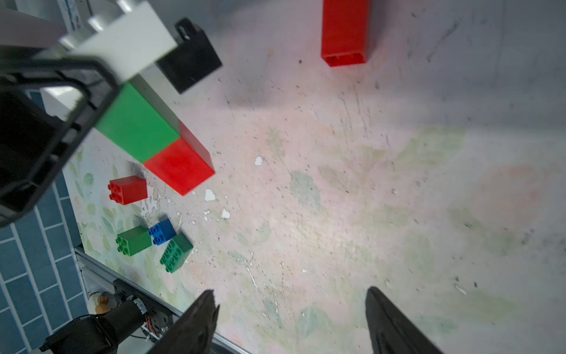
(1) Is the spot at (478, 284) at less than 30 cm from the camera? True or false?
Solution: True
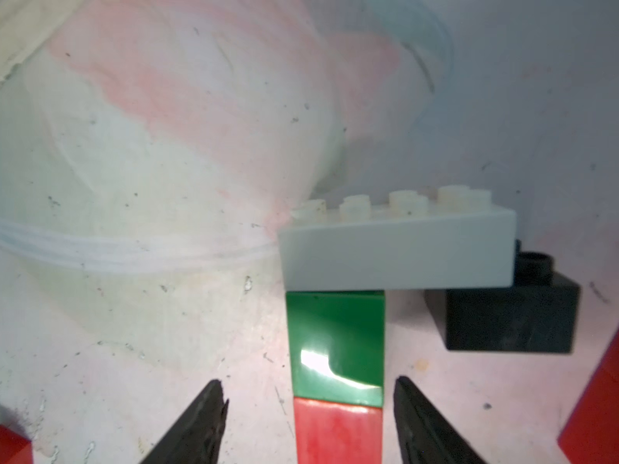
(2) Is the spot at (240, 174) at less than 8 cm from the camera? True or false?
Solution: False
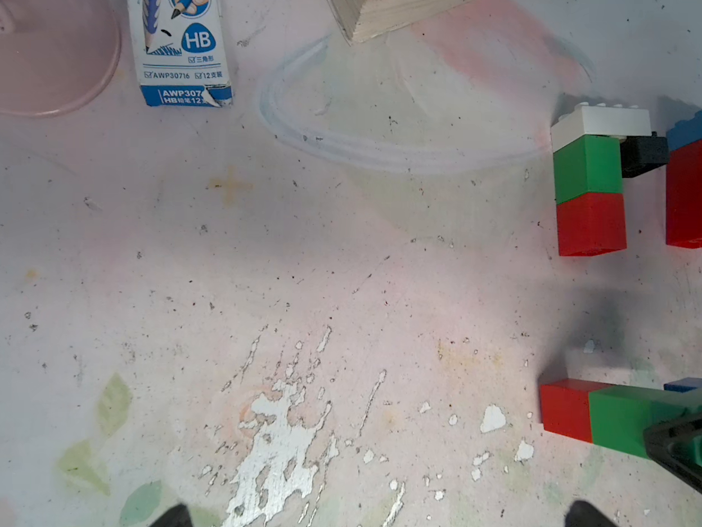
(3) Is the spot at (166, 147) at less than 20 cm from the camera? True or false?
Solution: False
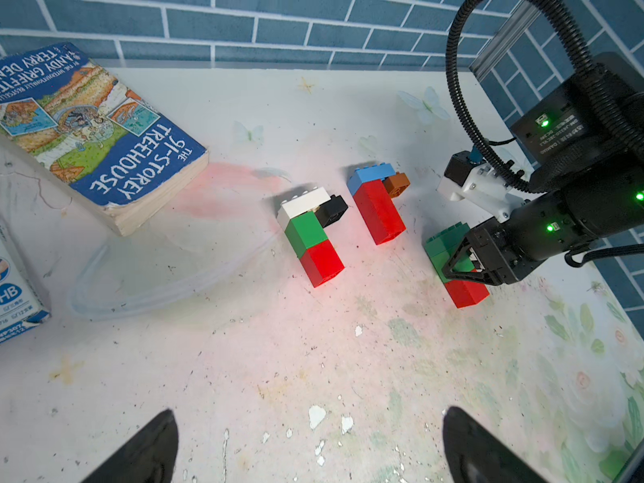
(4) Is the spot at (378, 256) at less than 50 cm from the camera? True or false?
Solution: True
